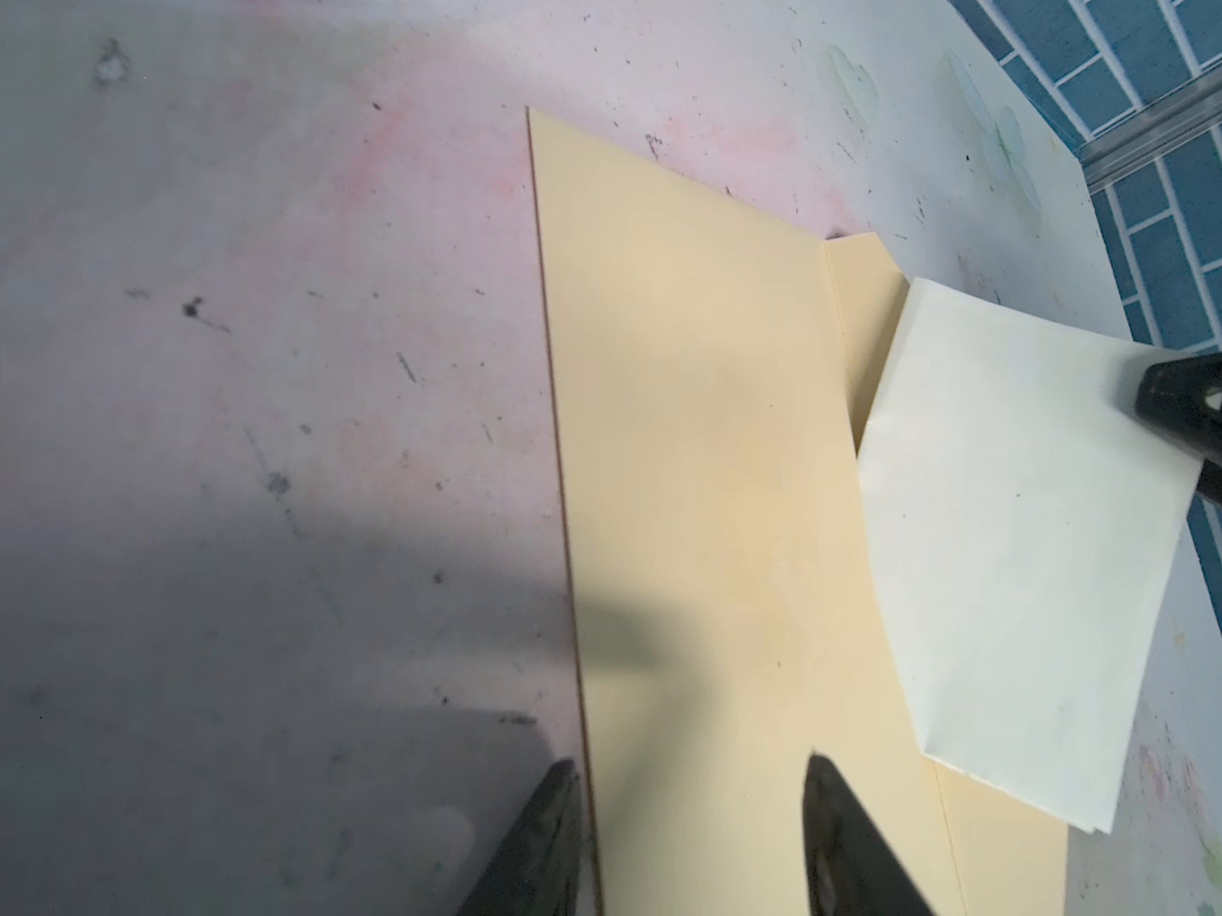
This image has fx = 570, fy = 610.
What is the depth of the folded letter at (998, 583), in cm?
15.6
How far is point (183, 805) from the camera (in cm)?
7.0
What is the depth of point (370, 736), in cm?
8.4
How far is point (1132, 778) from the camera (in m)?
0.258
